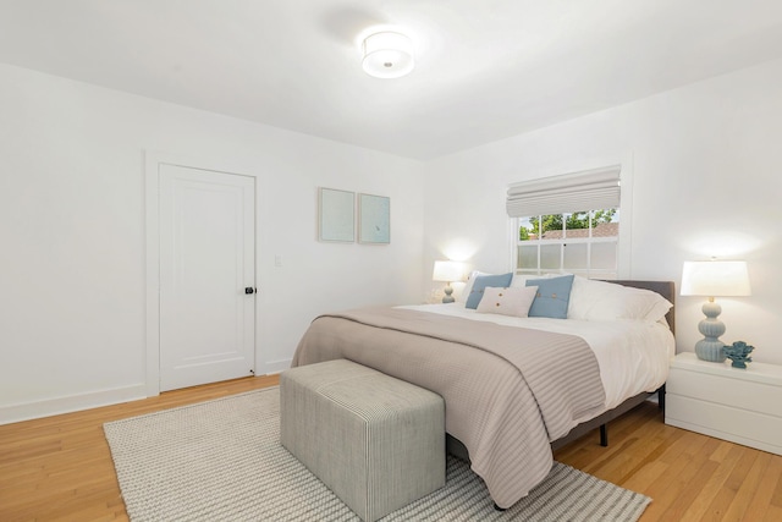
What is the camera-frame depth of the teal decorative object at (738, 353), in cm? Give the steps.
Opposite edges: (723, 349), (754, 349)
Physical span across the line of sight: about 19.7 cm
Span in the image = 754 - 723 = 31 px
Focal length: about 390 px
Depth = focal length * physical span / span in the image = 390 * 19.7 / 31 = 247.8 cm
